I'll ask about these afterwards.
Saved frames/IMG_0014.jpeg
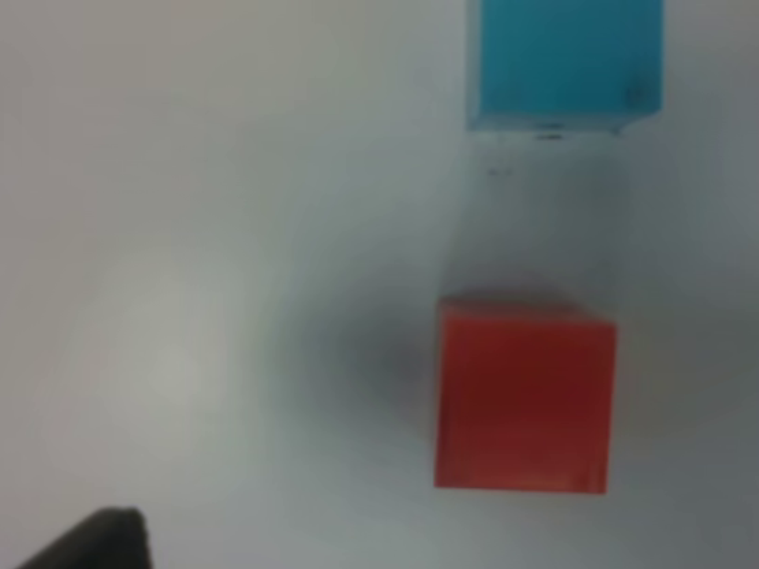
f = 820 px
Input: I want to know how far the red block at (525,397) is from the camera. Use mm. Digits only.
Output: 178
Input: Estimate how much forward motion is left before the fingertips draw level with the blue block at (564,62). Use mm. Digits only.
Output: 80
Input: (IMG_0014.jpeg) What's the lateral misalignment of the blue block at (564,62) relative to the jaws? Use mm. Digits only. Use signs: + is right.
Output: 23
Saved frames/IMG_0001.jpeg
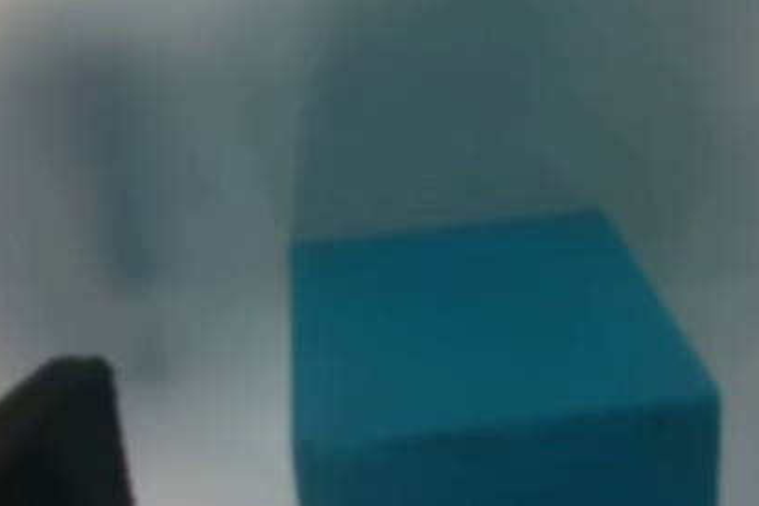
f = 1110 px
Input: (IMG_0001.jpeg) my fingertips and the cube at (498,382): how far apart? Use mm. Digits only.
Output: 22
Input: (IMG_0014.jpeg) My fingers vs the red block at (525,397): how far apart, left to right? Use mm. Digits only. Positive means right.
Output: 16
